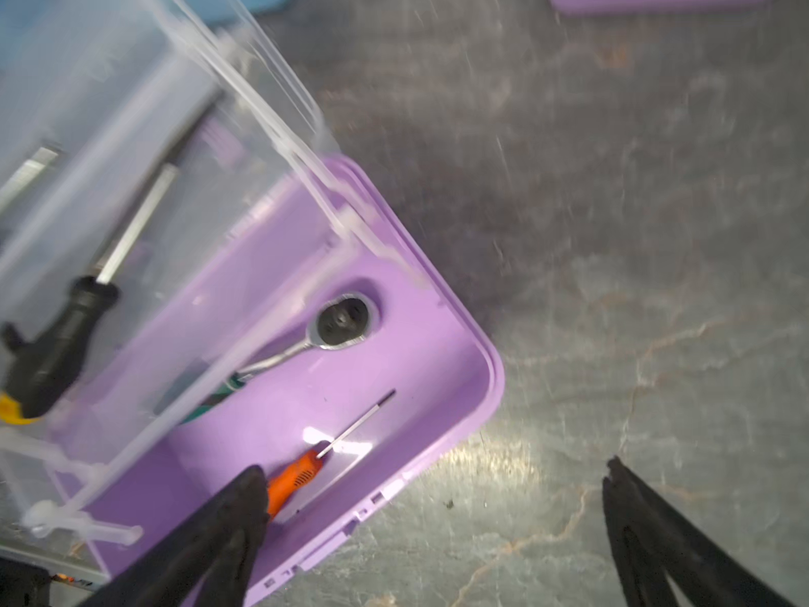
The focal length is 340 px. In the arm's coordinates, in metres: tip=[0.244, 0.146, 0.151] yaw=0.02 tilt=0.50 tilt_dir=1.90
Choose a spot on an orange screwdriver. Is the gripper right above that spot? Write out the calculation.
Orange screwdriver: at (302, 469)
Spot straight below the gripper: (467, 372)
Gap right in the image ≈ -0.120 m
Gap up in the image ≈ -0.071 m
Image right, in the arm's axes = (cos(yaw), sin(yaw)) = (cos(0.02), sin(0.02)) = (1.000, 0.020)
Image up, in the arm's axes = (-sin(yaw), cos(yaw)) = (-0.020, 1.000)
Move = gap right · image right + gap up · image up = -0.120 · (1.000, 0.020) + (-0.071) · (-0.020, 1.000) = (-0.119, -0.073) m
Target = tip + move = (0.244, 0.146) + (-0.119, -0.073) = (0.125, 0.073) m
Length of the move = √((-0.119)² + (-0.073)²) = 0.140 m
Lined up (within 0.02 m)? 0.140 ≥ 0.02, so no
